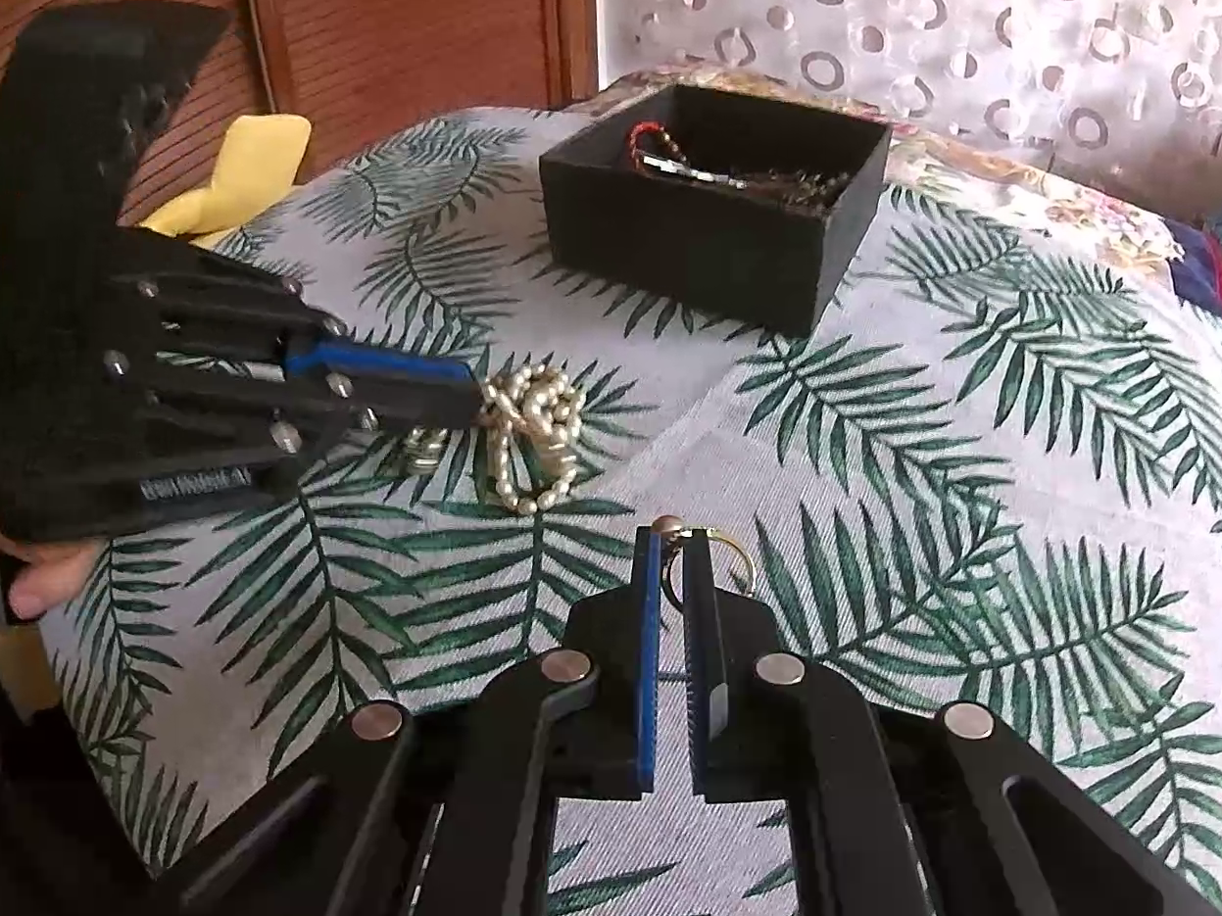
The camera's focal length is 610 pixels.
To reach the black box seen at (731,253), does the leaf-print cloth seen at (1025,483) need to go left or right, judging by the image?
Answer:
left
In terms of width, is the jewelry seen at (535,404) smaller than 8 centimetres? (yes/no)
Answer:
yes
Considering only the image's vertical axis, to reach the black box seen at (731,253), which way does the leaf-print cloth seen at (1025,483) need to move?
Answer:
up
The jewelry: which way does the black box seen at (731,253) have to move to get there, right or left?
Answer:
left
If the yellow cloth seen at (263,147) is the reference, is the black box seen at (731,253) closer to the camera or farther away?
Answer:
closer
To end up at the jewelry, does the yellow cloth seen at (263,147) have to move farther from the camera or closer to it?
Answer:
closer
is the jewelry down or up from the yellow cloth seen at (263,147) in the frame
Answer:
down
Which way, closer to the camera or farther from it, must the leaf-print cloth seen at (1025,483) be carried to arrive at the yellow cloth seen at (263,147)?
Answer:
farther
